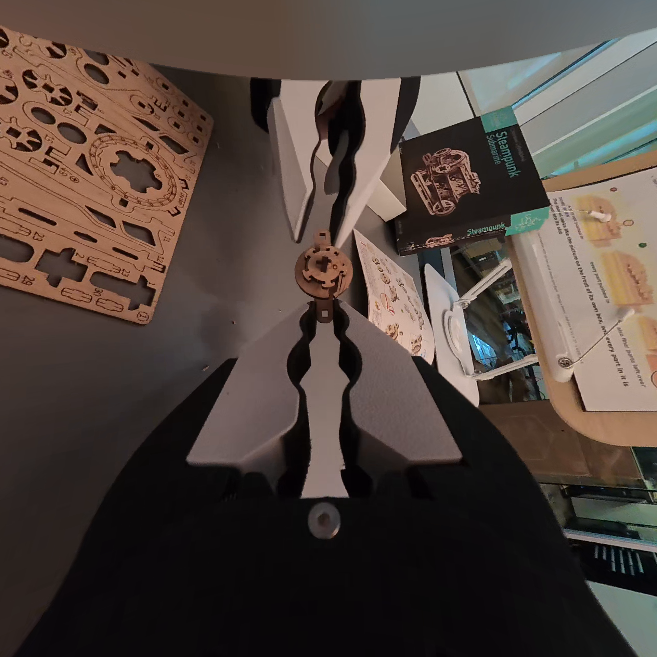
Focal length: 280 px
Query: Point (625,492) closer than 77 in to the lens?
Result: no
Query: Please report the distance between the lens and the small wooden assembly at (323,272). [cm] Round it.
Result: 14 cm
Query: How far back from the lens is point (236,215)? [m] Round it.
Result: 0.20 m
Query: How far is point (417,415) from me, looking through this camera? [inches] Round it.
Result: 3 in
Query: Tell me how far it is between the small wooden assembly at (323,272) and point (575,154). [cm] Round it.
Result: 407 cm
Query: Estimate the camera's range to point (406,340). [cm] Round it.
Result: 31 cm
